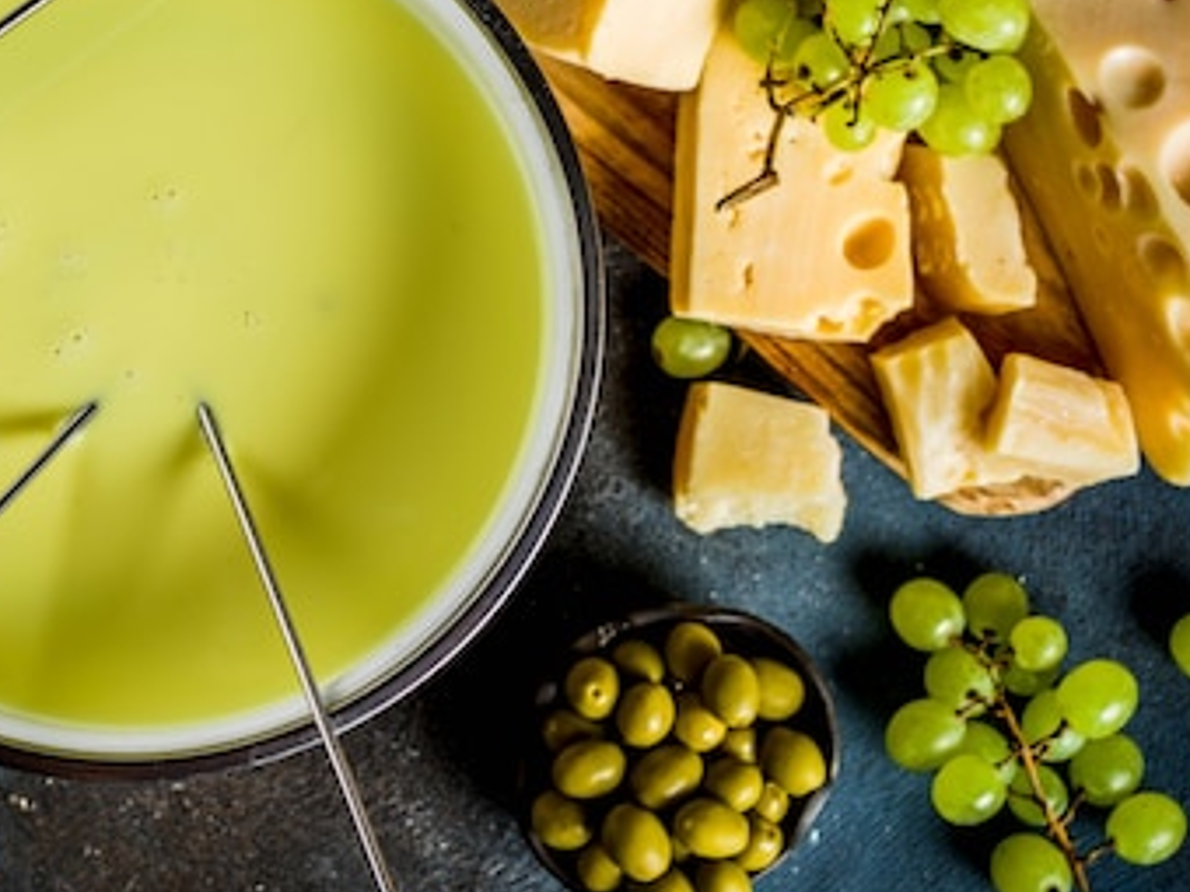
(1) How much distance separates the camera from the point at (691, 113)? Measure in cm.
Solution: roughly 72.3 centimeters
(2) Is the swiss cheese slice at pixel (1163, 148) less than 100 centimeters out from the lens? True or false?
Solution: true
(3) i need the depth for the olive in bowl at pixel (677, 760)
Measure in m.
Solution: roughly 0.727 meters
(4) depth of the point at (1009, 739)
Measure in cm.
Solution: roughly 76.0 centimeters
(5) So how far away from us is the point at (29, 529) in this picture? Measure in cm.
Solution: roughly 64.0 centimeters
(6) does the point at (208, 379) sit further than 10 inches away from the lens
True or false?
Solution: true
